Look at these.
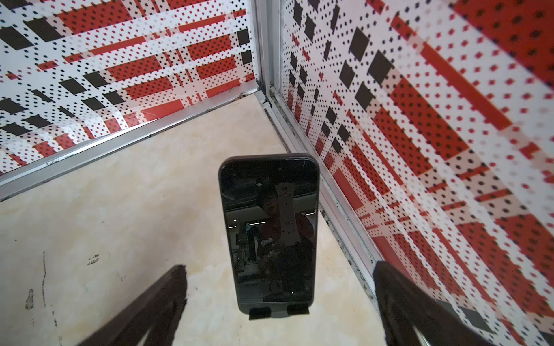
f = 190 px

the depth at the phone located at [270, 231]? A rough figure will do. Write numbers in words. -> Fifteen centimetres.
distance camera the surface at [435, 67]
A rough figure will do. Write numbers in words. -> Thirteen centimetres.
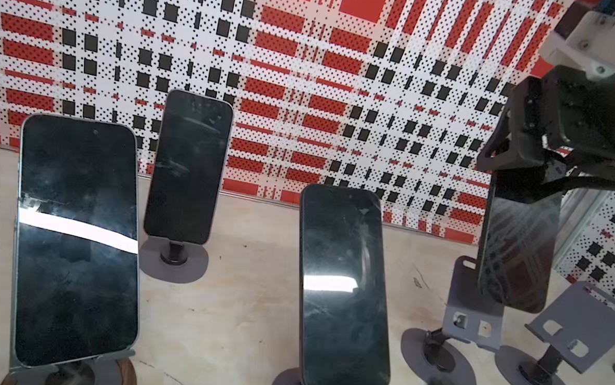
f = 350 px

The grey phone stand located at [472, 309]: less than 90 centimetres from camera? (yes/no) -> Yes.
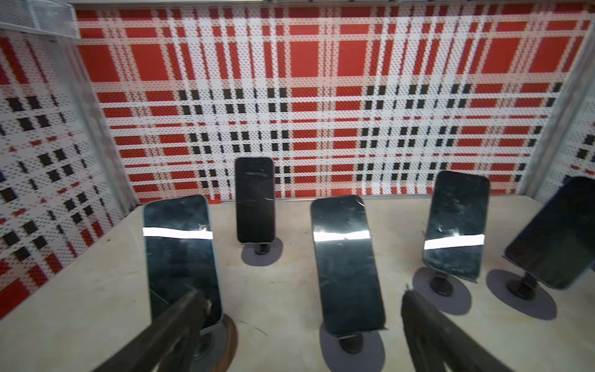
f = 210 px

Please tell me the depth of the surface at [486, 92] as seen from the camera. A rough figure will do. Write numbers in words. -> Fifty-five centimetres.
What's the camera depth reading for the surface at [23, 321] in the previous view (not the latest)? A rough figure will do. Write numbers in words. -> Eighteen centimetres.
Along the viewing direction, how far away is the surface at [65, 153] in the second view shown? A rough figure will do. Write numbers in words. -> Twenty-one centimetres.
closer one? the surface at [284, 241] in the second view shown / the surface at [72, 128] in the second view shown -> The surface at [72, 128] in the second view shown.
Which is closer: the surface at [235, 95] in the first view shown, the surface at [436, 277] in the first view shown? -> The surface at [436, 277] in the first view shown.
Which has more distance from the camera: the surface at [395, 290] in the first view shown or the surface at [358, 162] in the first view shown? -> The surface at [358, 162] in the first view shown.
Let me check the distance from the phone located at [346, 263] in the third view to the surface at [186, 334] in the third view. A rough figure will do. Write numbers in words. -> Twenty centimetres.
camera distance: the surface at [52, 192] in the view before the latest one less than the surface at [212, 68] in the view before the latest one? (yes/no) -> Yes.
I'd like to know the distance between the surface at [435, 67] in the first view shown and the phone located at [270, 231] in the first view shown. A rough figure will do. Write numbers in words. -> Sixteen centimetres.
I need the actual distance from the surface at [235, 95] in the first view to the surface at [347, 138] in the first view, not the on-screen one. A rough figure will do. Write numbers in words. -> Twenty-three centimetres.
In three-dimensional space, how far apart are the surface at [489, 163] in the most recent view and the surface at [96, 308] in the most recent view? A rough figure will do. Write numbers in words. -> Ninety-six centimetres.
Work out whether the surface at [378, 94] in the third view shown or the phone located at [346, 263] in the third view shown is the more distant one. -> The surface at [378, 94] in the third view shown.
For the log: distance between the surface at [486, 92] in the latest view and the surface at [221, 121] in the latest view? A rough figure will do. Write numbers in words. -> Seventy centimetres.
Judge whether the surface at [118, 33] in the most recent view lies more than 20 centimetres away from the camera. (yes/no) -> Yes.
